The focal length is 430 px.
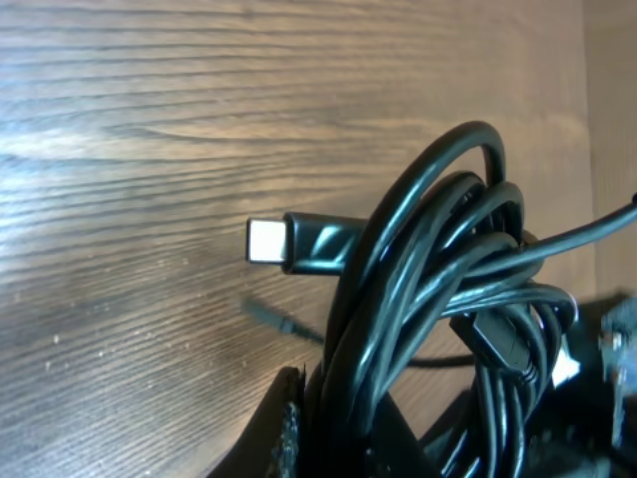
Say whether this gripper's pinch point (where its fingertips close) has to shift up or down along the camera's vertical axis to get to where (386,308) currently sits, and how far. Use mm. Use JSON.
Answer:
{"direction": "up", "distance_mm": 21}

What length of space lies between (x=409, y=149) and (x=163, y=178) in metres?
0.217

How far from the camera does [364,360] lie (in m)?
0.076

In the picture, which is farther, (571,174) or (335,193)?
(571,174)

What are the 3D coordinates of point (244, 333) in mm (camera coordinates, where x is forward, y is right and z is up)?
(248, -42, -54)

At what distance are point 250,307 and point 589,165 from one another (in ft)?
2.591

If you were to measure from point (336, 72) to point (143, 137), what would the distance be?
14.8cm

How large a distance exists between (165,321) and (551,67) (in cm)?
65.9

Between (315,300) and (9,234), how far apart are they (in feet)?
0.558

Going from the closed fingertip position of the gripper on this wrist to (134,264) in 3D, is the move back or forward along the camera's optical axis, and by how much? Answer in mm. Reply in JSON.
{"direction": "forward", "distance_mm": 109}

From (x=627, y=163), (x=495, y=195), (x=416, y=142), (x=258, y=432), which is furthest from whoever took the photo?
(x=627, y=163)

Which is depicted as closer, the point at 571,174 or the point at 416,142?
the point at 416,142

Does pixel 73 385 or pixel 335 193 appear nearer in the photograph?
pixel 73 385

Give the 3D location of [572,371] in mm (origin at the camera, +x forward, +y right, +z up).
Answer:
(198, 121, -63)

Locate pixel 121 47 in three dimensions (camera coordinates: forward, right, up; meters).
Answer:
(0.198, -0.089, 0.087)

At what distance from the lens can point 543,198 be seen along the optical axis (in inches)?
23.67

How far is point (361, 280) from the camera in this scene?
0.082 m

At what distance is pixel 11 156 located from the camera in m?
0.170

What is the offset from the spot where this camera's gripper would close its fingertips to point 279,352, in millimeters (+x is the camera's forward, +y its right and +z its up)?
(170, -27, -36)

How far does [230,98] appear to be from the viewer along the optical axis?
23.8cm

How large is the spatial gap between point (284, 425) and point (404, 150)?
12.43 inches

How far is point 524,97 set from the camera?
21.53 inches

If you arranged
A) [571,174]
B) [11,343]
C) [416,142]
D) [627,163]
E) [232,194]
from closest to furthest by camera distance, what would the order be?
[11,343] < [232,194] < [416,142] < [571,174] < [627,163]

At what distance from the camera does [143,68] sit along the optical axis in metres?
0.205

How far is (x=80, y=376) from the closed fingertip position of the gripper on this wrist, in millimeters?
142

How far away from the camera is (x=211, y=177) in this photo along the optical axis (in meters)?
0.231

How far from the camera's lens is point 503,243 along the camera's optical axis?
0.352 feet
